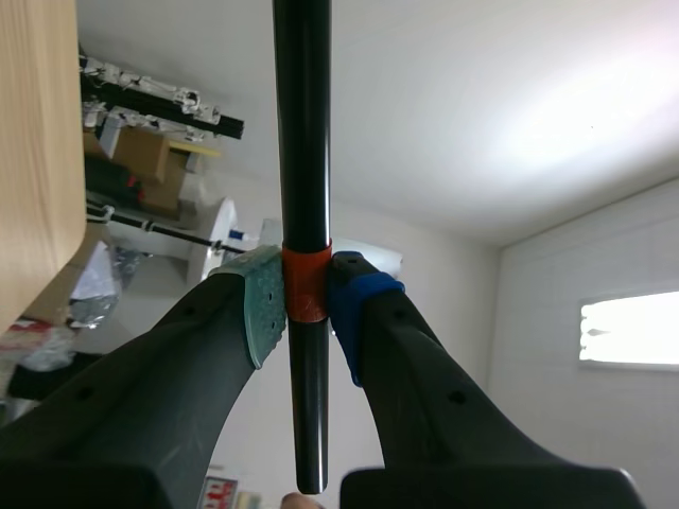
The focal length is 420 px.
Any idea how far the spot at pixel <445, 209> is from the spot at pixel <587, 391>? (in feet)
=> ~4.0 ft
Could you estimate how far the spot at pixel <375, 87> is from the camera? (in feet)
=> It's about 5.1 ft away.
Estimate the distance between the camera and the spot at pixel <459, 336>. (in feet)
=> I'd say 9.4 ft.
